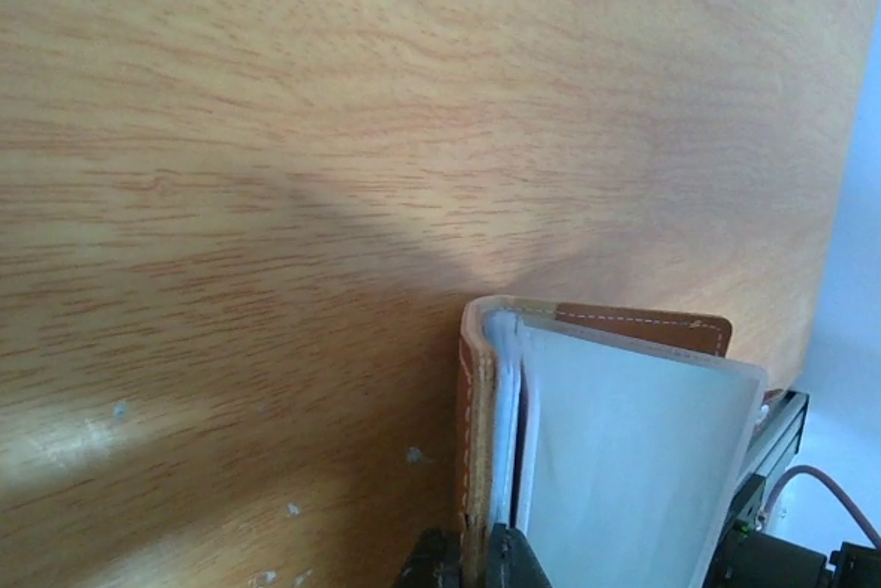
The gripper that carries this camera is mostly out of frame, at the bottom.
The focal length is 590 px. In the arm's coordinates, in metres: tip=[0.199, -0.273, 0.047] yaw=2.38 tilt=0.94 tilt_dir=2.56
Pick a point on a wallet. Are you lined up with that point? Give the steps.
Wallet: pixel (687, 329)
Spot straight below the gripper: (316, 486)
Offset right in the picture ≈ 0.091 m
Offset up in the picture ≈ 0.020 m
Picture right, in the arm's axes = (cos(yaw), sin(yaw)) = (cos(2.38), sin(2.38)) = (-0.724, 0.690)
Picture up, in the arm's axes = (-sin(yaw), cos(yaw)) = (-0.690, -0.724)
Move = offset right * picture right + offset up * picture up = 0.091 * (-0.724, 0.690) + 0.020 * (-0.690, -0.724) = (-0.080, 0.048) m
Target = tip + move = (0.199, -0.273) + (-0.080, 0.048) = (0.119, -0.225) m
Length of the move = sqrt((-0.080)^2 + 0.048^2) = 0.093 m
Lined up (within 0.02 m)? 0.093 >= 0.02, so no
